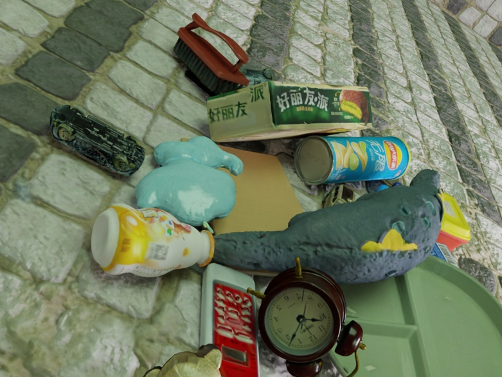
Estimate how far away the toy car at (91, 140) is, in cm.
62.2
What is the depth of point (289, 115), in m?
0.79
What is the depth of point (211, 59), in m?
0.83
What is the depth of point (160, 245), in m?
0.51
